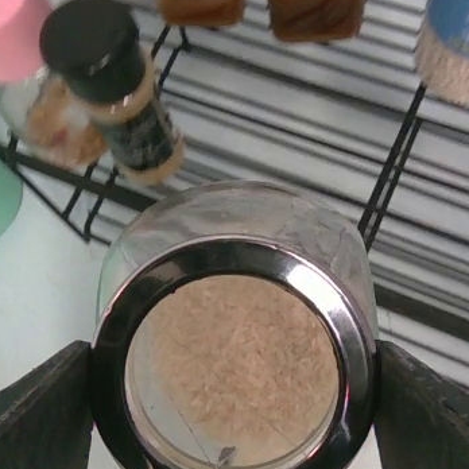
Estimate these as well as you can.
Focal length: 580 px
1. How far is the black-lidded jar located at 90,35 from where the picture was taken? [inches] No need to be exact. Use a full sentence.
From where the picture was taken, the black-lidded jar located at 90,35 is about 9 in away.
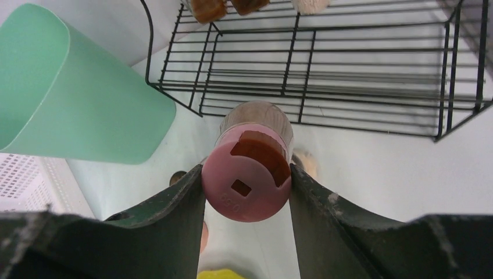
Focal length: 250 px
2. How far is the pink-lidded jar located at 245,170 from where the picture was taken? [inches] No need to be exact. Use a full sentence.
From where the picture was taken, the pink-lidded jar located at 245,170 is about 5 in away.
